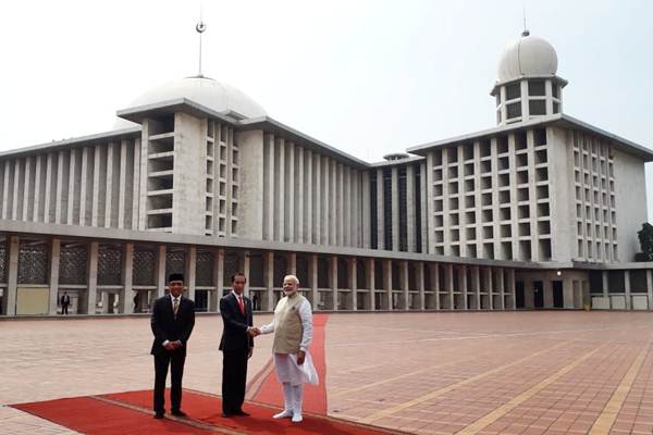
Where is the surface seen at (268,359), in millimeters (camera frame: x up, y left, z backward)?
(-2857, 1171, -12602)

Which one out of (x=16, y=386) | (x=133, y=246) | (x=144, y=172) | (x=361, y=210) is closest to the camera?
(x=16, y=386)

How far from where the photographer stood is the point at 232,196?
55.5 m

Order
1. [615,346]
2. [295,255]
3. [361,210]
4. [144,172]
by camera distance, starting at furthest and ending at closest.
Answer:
[361,210]
[144,172]
[295,255]
[615,346]

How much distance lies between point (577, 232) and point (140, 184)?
39.9 m

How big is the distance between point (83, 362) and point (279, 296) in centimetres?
3146

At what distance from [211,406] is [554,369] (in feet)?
21.1

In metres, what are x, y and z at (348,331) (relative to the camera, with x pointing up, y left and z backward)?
(-3.89, -0.76, -21.44)

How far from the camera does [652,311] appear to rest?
5100 cm

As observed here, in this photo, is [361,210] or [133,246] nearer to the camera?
[133,246]

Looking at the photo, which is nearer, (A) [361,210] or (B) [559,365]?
(B) [559,365]

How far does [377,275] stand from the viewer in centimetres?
5019

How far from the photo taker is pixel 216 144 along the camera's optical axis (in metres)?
53.8

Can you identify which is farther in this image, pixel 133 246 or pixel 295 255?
pixel 295 255

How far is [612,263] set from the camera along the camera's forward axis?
59281 millimetres

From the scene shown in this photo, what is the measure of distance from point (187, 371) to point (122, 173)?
50.2 m

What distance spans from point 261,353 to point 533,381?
6137 millimetres

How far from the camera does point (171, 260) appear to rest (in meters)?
37.2

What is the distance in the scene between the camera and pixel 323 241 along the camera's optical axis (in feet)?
215

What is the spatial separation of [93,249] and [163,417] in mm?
27063

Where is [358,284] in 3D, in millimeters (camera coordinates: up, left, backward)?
(-5192, -2490, -48594)

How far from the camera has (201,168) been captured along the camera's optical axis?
5216 cm

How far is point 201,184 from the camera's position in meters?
52.2
